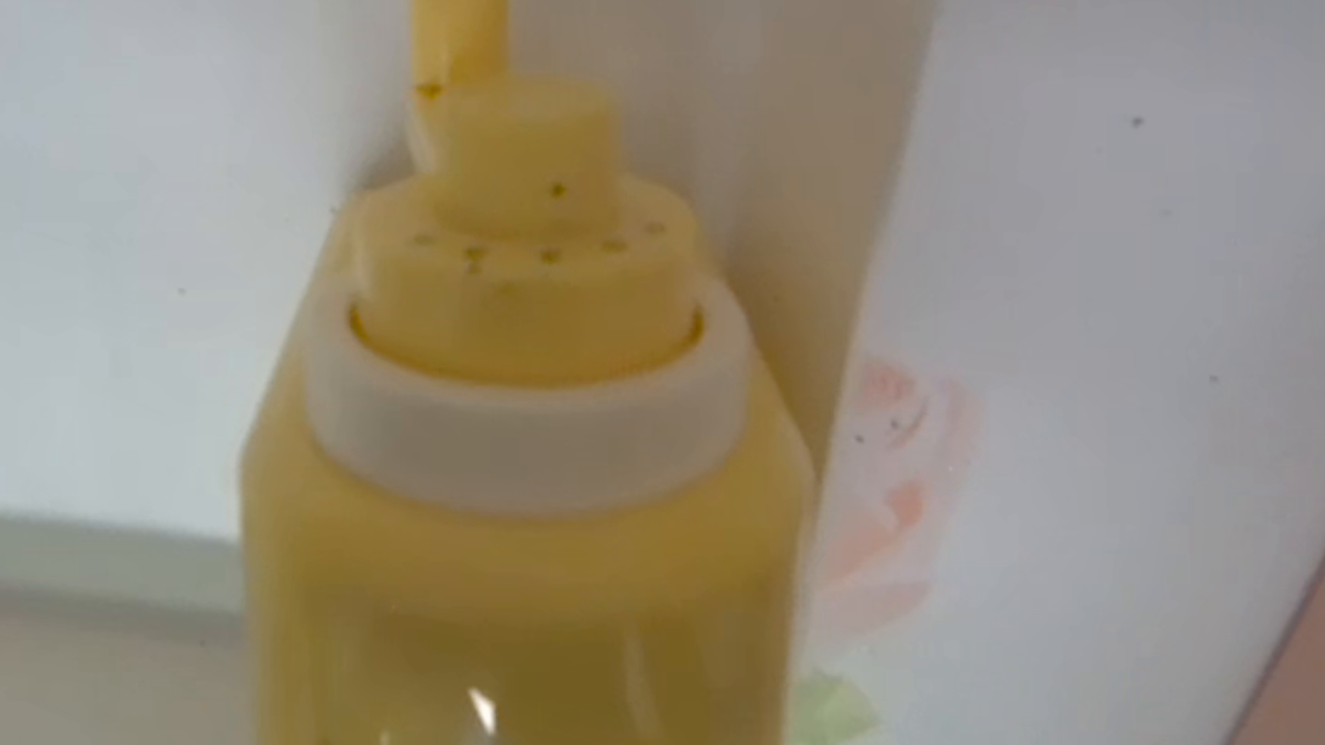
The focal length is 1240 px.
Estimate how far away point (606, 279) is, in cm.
9.1
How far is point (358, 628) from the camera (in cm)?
8.5
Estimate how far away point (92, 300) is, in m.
0.17
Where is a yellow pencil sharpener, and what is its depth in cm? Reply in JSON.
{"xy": [511, 643], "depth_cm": 8.4}
